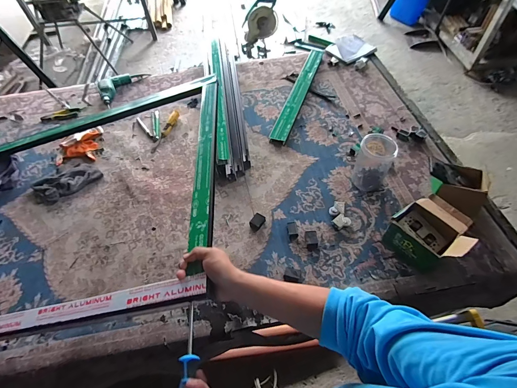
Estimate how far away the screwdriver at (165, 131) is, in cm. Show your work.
Opposite edges: (177, 109), (154, 152)
Real size across the view ≈ 19.2 cm
Apparent size = √((177 - 154)² + (152 - 109)²) = 49 px
Focal length ≈ 290 px
Distance = focal length × real size / apparent size = 290 × 19.2 / 49 = 113.6 cm
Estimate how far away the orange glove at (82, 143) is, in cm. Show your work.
Opposite edges: (55, 164), (102, 128)
Real size across the view ≈ 22.7 cm
Apparent size = √((102 - 55)² + (164 - 128)²) = 59 px
Distance = focal length × real size / apparent size = 290 × 22.7 / 59 = 111.6 cm
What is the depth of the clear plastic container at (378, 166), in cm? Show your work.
Opposite edges: (386, 135), (358, 189)
Real size across the view ≈ 19.0 cm
Apparent size = √((386 - 358)² + (189 - 135)²) = 61 px
Distance = focal length × real size / apparent size = 290 × 19.0 / 61 = 90.3 cm
